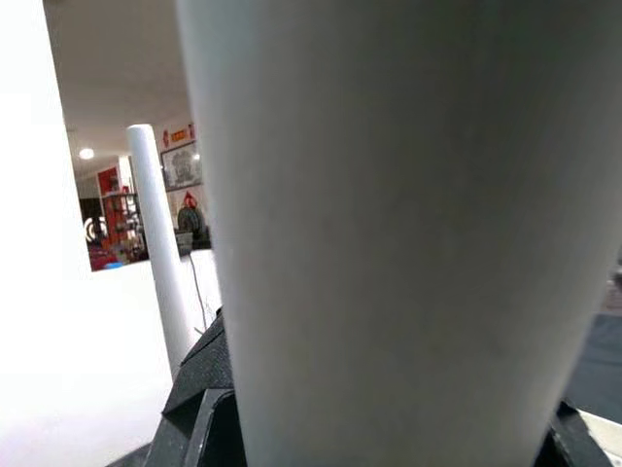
In camera coordinates, the leg at (409, 233) has a depth of 41 mm.
The estimated distance from the surface at (400, 387) to the leg at (409, 233) is 22 mm.
In camera coordinates, the surface at (400, 387) has a depth of 50 mm.
The z-distance from the camera to the surface at (259, 35) is 39 mm.
The surface at (359, 275) has a depth from the camera of 44 mm.
